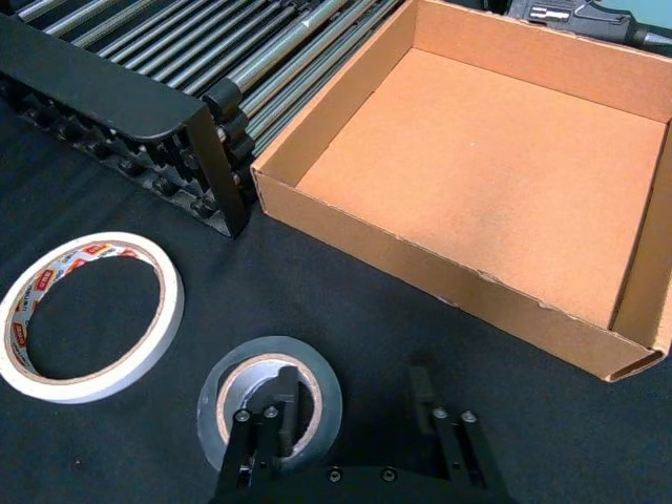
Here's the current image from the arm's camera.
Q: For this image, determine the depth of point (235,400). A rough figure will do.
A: 0.18 m, roughly.
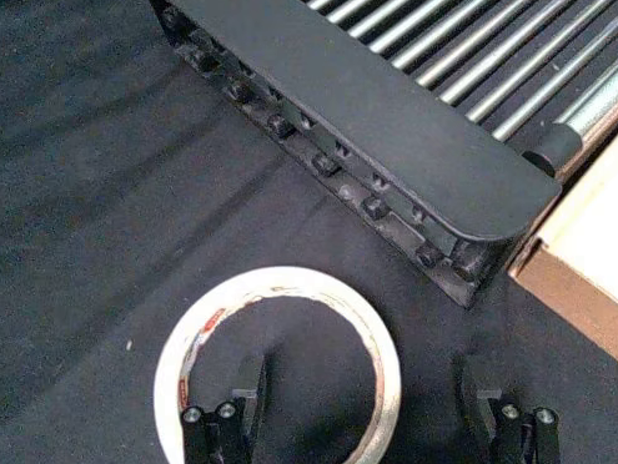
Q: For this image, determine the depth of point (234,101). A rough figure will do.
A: 0.26 m, roughly.
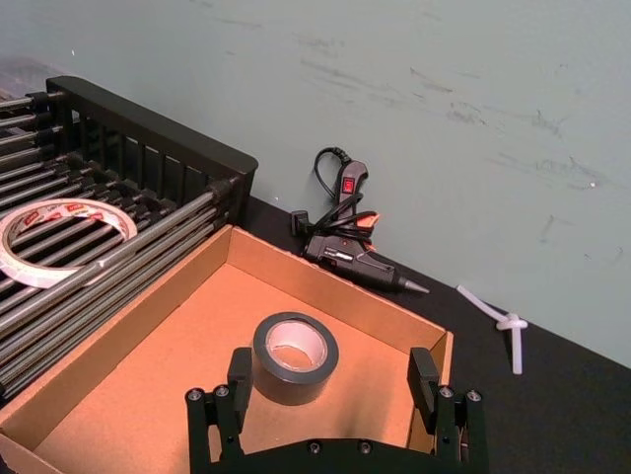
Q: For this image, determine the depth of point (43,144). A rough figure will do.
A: 0.36 m, roughly.
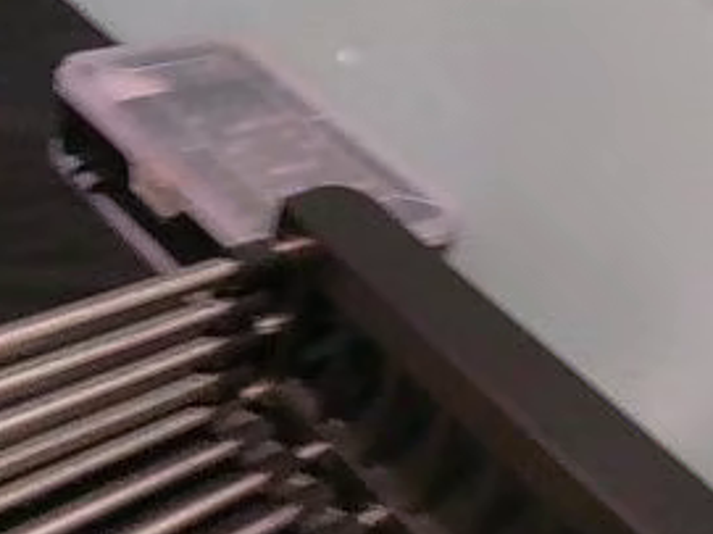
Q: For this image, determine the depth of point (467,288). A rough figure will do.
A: 0.32 m, roughly.
